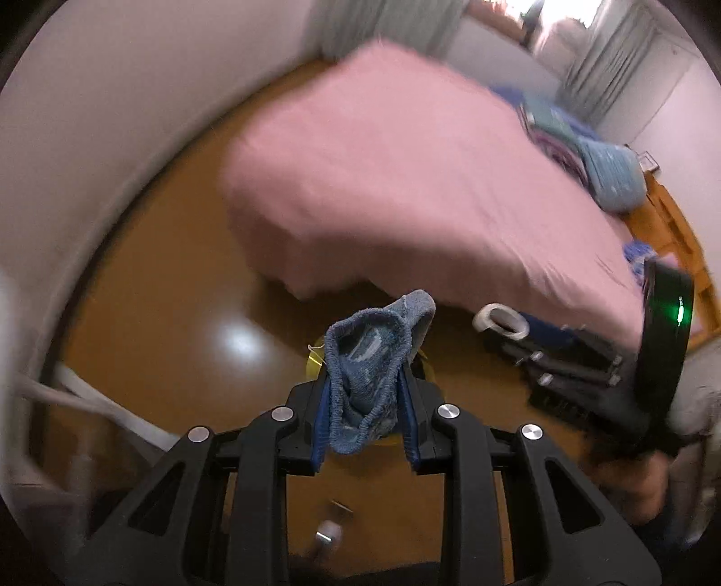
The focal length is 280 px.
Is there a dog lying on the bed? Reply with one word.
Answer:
No
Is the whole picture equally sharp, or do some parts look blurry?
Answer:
Some parts look blurry, especially toward the left and right sides.
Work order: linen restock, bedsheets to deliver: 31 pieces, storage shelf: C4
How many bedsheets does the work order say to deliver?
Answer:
The work order says to deliver 31 pieces.
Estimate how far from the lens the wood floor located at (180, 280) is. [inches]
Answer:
28
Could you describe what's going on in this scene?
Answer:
A black gripper holds up a fuzzy blue-grey piece of fabric in a bedroom with a shiny brown floor. Behind it is a bed with a pink cover and bluish pillows, near a bright window with curtains. Another black device with a green light is visible on the right, with part of a hand below it.
